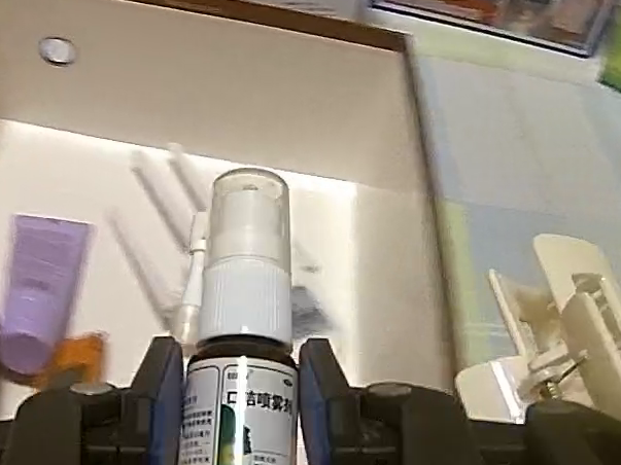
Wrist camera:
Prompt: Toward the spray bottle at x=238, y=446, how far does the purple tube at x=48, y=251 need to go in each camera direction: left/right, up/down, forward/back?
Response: right 0.102 meters, then down 0.005 meters, then back 0.262 meters

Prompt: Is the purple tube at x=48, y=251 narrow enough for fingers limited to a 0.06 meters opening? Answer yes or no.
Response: yes

